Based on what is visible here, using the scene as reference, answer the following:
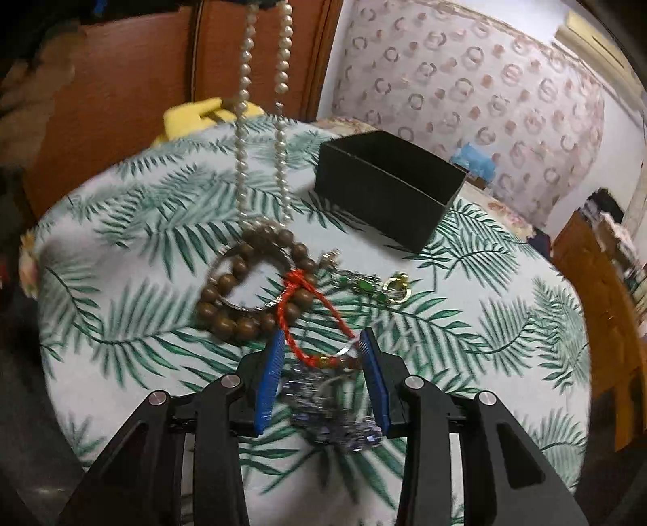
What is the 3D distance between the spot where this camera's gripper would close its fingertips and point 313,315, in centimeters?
3.2

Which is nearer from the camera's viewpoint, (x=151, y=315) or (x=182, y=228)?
(x=151, y=315)

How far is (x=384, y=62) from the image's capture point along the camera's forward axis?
1477mm

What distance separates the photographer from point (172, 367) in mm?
117

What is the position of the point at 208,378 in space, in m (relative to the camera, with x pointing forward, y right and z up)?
(0.119, -0.063, -0.058)

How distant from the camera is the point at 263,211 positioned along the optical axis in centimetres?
21.7

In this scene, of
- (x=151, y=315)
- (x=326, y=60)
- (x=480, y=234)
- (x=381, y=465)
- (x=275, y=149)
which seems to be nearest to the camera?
(x=381, y=465)

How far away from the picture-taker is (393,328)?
0.531 feet

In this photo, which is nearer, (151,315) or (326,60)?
(151,315)

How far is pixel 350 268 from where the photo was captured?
0.624 ft

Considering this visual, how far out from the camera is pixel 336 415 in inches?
4.47

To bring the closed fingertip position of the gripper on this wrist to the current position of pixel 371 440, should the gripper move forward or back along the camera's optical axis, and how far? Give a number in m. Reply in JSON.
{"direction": "back", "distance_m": 0.023}

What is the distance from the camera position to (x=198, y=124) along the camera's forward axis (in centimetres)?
52.6

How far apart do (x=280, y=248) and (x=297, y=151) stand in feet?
0.681

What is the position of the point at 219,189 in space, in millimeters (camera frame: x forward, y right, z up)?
(231, -106, 86)

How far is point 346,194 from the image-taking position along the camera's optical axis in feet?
0.740

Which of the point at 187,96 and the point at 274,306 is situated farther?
the point at 187,96

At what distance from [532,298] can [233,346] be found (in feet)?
0.994

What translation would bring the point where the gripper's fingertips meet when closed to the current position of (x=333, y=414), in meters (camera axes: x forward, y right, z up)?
(-0.017, 0.005, -0.036)

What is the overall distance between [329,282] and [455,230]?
0.178 meters

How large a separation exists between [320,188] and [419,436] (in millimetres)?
230

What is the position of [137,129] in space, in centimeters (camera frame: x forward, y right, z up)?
(57.3, -64.0, 49.6)

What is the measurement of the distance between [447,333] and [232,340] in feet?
0.488

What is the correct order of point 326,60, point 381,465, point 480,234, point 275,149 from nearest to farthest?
point 381,465 → point 480,234 → point 275,149 → point 326,60

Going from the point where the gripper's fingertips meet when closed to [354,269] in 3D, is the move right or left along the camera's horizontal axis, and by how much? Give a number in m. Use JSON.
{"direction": "right", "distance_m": 0.024}

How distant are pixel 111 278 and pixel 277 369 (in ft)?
0.519

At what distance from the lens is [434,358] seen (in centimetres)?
15.1
